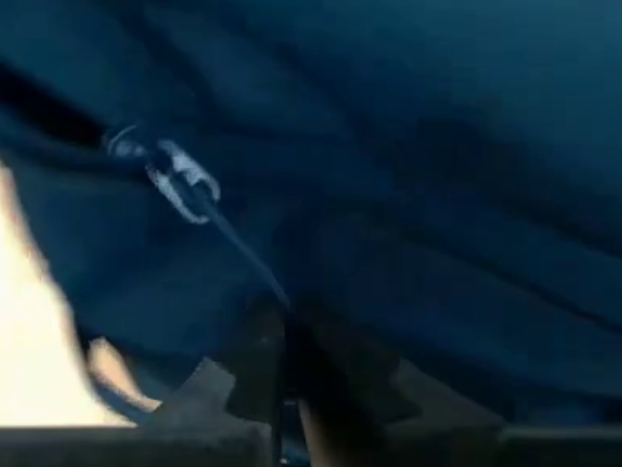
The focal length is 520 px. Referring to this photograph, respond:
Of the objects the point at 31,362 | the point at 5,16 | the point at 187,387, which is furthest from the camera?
the point at 31,362

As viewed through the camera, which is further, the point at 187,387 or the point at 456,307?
the point at 456,307

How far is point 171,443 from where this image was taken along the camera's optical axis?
1.33 inches

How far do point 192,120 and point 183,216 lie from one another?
0.87 inches

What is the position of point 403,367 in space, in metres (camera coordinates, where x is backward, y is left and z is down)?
(-0.074, -0.013, 0.018)

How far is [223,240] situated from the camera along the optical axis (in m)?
0.12

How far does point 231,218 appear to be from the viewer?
0.12 meters

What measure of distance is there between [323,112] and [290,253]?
33 mm

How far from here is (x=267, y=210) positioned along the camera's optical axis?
0.404 ft

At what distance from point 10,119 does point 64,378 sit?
0.19 meters

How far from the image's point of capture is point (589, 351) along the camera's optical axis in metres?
0.13

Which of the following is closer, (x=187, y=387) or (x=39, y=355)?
(x=187, y=387)

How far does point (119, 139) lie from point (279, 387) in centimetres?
7.0

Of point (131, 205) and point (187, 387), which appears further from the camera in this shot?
point (131, 205)

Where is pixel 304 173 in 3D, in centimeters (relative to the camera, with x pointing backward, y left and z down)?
(-12.3, 0.2, -1.4)

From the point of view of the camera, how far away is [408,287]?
0.13m

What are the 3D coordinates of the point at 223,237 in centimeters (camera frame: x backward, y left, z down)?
(-12.0, 2.1, 0.1)

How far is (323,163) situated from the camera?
0.12 m

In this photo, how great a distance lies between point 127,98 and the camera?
0.370 ft

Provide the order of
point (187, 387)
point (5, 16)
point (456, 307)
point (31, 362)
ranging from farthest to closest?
1. point (31, 362)
2. point (456, 307)
3. point (5, 16)
4. point (187, 387)

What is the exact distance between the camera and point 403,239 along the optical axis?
13.1 centimetres
